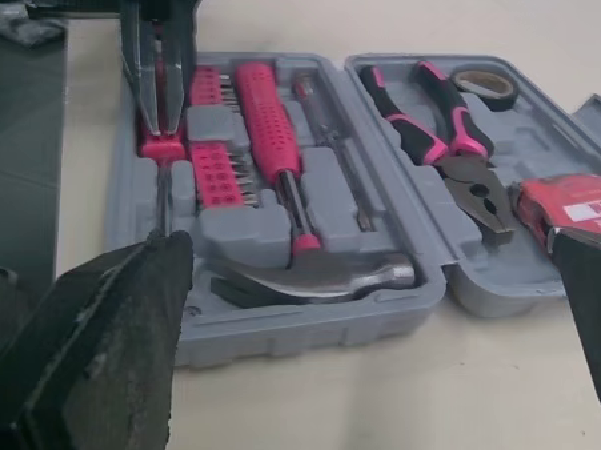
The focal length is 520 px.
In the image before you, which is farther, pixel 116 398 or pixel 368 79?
pixel 368 79

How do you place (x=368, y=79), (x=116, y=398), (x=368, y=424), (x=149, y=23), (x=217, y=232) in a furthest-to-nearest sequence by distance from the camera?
(x=368, y=79)
(x=149, y=23)
(x=217, y=232)
(x=368, y=424)
(x=116, y=398)

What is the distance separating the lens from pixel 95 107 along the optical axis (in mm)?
290

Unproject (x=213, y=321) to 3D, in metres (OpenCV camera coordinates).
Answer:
(-0.029, 0.032, 0.180)

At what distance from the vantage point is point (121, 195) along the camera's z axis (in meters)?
0.221

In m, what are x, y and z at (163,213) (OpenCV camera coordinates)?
(-0.056, -0.005, 0.222)

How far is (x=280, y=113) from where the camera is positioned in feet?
0.880

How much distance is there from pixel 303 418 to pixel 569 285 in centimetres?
10.8

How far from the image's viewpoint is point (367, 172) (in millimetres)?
244

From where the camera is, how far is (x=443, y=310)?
0.206 metres

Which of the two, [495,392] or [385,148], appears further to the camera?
[385,148]

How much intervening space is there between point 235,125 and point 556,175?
166 mm

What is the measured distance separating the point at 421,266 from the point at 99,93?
0.689 feet

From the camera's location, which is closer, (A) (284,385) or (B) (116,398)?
(B) (116,398)

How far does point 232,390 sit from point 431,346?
73mm

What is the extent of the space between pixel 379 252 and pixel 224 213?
6.4 cm

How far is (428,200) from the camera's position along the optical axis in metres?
0.229

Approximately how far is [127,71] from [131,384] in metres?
0.201

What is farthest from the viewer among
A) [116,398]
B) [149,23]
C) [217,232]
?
[149,23]

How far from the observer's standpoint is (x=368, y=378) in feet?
0.607

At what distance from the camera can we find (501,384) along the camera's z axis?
7.33 inches

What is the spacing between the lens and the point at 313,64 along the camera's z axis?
0.310m

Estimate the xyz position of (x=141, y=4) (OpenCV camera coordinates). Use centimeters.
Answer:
(-7.3, -10.2, 24.1)
